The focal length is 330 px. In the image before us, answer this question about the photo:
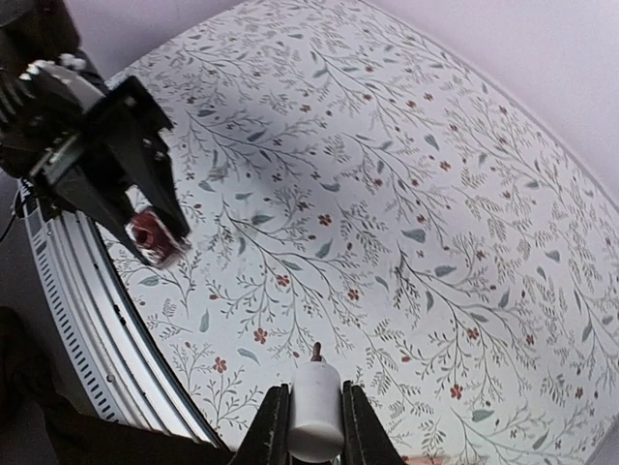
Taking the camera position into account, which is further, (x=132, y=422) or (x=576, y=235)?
(x=576, y=235)

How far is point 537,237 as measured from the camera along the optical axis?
40.8 centimetres

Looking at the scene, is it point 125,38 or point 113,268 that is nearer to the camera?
point 113,268

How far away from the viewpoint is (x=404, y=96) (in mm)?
510

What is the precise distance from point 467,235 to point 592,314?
247 millimetres

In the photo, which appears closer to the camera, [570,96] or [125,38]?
[570,96]

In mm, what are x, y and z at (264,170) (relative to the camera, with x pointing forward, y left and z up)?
(464, 66, 86)

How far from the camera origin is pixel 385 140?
0.48m

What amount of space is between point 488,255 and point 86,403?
0.60m

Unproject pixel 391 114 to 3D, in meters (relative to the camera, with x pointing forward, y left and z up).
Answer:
(0.495, -0.129, 0.184)

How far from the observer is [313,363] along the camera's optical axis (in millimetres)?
98

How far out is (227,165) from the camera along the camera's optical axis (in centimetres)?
47.1

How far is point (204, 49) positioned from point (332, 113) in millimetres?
325

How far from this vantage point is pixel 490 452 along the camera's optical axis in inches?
12.03

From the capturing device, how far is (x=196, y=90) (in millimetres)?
537

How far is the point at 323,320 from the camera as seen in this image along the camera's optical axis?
0.38 meters

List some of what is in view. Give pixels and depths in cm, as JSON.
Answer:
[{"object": "white cap", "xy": [314, 412], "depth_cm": 7.4}]

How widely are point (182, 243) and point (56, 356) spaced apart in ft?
1.29
